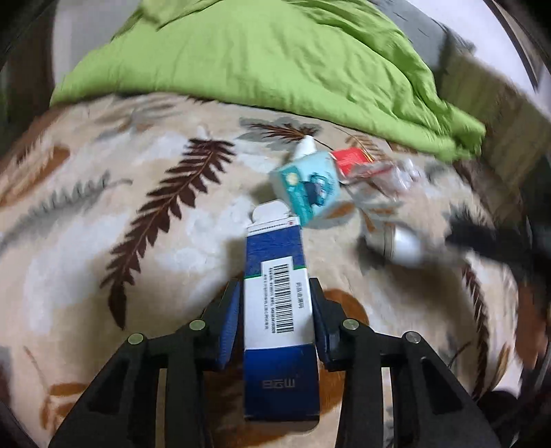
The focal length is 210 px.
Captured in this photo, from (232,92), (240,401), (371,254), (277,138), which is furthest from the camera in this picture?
(232,92)

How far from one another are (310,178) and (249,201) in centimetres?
6.1

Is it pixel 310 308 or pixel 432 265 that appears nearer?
pixel 310 308

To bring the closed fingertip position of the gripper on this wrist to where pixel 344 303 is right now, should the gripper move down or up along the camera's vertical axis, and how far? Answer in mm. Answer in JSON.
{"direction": "down", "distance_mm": 22}

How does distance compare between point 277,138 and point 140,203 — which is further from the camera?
point 277,138

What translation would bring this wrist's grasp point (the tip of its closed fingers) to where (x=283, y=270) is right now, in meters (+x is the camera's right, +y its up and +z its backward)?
(0.005, 0.014, 0.024)

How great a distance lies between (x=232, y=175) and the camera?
0.216 metres

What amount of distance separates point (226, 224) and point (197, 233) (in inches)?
1.02

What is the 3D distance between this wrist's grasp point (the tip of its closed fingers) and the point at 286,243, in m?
0.031

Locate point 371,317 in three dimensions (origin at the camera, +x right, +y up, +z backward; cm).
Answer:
(7.8, -7.0, -14.6)

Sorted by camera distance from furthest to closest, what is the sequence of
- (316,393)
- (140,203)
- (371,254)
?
(371,254) → (140,203) → (316,393)

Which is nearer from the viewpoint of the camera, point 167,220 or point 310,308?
point 310,308

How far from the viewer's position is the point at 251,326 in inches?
3.66

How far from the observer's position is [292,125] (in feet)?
1.117

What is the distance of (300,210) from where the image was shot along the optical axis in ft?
0.587

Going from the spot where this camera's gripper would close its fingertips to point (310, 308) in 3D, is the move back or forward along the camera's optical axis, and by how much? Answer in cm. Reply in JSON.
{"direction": "back", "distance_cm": 3.8}

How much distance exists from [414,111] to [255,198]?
0.577 m

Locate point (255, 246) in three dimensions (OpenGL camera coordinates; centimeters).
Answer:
(-1.1, -0.9, -11.9)

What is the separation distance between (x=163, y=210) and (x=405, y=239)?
0.253 m

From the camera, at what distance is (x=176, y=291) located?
0.417 feet

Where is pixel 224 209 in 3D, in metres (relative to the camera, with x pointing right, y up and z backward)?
(-0.045, 0.018, -0.185)

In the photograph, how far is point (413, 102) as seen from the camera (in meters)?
0.451

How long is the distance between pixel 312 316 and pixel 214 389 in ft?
0.241

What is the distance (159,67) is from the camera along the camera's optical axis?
28.3 cm

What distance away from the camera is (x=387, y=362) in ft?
0.209

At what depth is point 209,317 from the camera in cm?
8.7

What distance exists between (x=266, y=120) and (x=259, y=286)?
1.050ft
